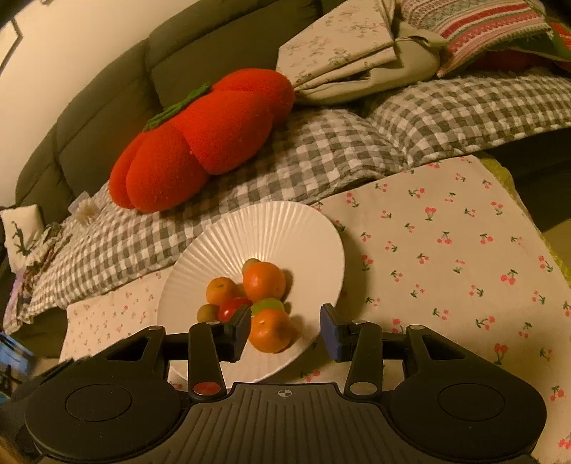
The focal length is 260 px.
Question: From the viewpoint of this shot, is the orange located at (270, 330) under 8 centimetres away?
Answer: no

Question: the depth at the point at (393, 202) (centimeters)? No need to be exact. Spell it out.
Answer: twenty-seven centimetres

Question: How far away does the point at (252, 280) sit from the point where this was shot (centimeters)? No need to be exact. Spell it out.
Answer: twenty-five centimetres

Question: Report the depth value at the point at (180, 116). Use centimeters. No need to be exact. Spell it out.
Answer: thirty-four centimetres

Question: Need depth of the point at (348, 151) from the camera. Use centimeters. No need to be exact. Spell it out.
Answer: thirty-two centimetres

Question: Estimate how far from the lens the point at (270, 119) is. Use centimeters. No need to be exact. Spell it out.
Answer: thirty-three centimetres

